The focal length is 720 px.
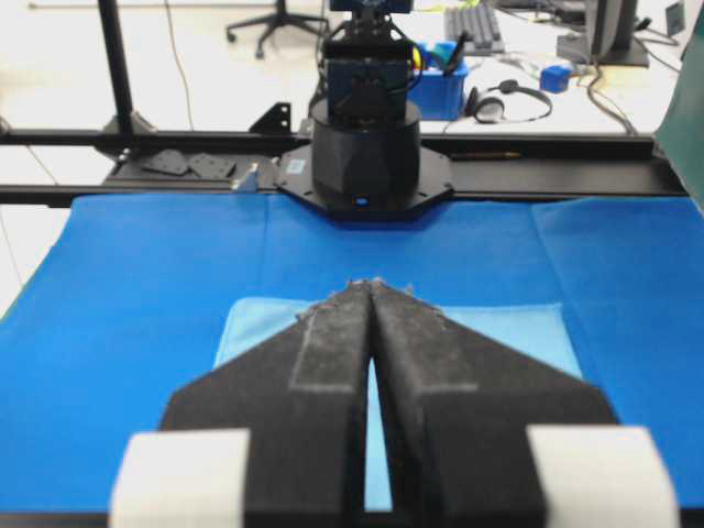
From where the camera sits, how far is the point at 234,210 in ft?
2.54

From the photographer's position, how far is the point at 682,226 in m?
0.75

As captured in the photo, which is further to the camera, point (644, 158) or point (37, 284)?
point (644, 158)

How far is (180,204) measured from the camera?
2.585ft

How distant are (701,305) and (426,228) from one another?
26.7 cm

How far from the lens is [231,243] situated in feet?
2.35

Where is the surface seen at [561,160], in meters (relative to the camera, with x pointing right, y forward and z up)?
(0.264, 0.883, 0.141)

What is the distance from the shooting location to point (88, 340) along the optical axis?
58.5cm

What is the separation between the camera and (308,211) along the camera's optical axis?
0.77 metres

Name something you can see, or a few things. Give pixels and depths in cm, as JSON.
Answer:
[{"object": "towel", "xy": [517, 332], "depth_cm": 59.3}]

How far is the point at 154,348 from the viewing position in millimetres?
575

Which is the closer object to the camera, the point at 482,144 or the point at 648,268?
the point at 648,268

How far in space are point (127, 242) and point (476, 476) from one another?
68.8 cm

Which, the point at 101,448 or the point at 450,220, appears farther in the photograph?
the point at 450,220

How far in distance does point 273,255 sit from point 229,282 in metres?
0.06

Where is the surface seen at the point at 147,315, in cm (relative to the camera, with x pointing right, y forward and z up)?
(-17.1, 61.3, -3.5)

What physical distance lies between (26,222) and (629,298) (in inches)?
25.38

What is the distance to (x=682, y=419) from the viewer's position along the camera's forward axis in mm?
509
